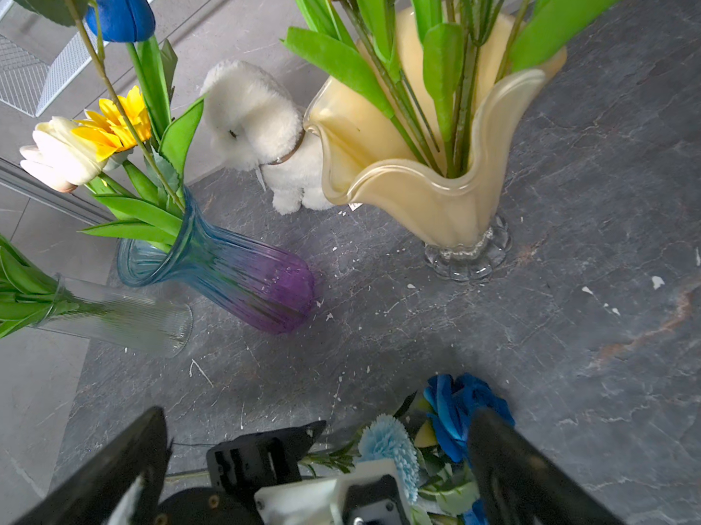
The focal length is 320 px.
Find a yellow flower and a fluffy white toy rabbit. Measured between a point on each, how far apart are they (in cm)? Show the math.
Yellow flower: at (106, 131), depth ≈ 24.4 cm
Fluffy white toy rabbit: at (252, 116), depth ≈ 34.1 cm
Gap in the image plane ≈ 10.0 cm
Depth gap = 34.1 - 24.4 = 9.7 cm
Straight-line distance = √(gap in the image plane² + depth gap²) = √(10.0² + 9.7²) = 13.9 cm
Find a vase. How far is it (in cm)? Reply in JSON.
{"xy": [374, 172], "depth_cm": 18.0}
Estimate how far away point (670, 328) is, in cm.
25.8
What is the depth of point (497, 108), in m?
0.161
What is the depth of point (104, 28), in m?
0.177
